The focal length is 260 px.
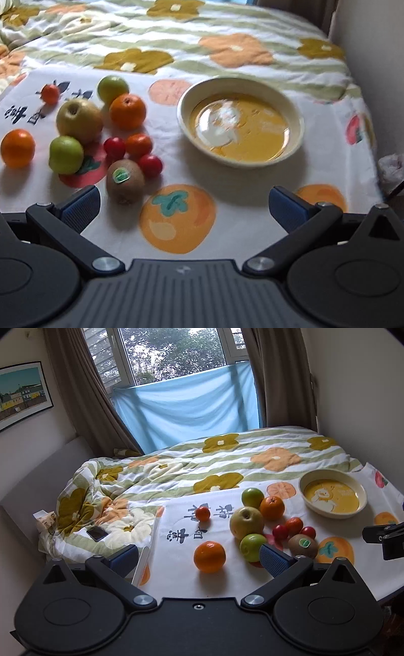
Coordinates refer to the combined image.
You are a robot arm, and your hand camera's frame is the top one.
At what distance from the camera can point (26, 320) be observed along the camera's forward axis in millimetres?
36

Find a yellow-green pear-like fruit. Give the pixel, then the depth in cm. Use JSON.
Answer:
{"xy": [79, 120], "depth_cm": 33.9}

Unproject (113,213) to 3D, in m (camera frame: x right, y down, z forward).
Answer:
(-0.109, 0.065, 0.316)

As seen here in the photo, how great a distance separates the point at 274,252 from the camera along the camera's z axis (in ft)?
0.22

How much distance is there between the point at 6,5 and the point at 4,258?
147.3 centimetres

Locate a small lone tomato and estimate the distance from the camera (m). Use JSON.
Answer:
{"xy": [51, 92], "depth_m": 0.409}

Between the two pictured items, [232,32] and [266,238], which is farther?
[232,32]

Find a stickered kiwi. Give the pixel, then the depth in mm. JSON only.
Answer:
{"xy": [125, 181], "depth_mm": 304}

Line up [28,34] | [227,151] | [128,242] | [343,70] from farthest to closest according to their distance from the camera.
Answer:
1. [28,34]
2. [343,70]
3. [227,151]
4. [128,242]

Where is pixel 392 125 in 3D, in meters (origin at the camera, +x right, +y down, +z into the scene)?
(0.747, -0.117, 0.826)

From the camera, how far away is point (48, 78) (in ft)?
1.54

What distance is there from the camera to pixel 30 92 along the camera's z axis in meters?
0.44

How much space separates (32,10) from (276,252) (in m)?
1.57

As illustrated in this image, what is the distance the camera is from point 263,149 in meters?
0.39

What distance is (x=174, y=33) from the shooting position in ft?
3.20

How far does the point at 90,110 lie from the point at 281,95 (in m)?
0.32

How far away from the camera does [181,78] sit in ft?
2.57

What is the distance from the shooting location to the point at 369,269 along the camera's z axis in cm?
5.3

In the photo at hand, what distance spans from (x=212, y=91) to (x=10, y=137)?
1.123ft

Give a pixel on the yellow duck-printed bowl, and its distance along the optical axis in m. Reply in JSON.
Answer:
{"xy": [293, 114], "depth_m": 0.415}

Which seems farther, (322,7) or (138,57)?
(322,7)
